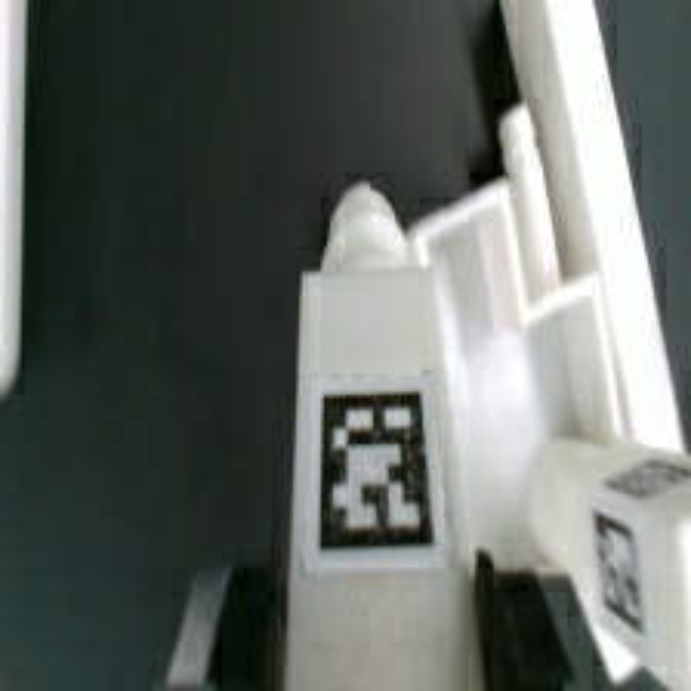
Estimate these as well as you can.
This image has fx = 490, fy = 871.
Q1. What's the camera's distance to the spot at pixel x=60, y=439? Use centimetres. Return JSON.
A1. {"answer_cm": 19.2}

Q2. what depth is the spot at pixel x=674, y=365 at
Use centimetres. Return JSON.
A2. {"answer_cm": 23.1}

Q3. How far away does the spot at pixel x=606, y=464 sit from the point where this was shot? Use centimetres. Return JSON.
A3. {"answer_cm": 18.7}

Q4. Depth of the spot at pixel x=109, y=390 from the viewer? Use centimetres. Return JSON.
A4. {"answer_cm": 19.5}

